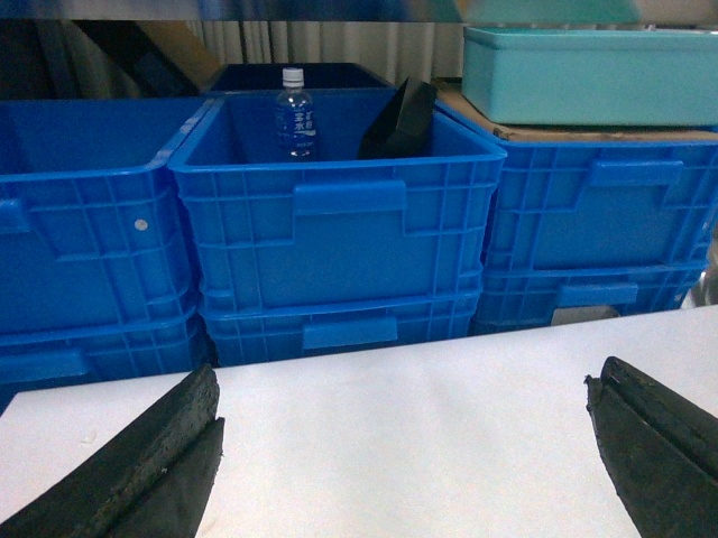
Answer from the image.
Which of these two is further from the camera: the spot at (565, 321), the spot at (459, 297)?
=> The spot at (565, 321)
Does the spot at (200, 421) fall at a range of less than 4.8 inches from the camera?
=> Yes
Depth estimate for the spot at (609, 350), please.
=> 19.8 inches
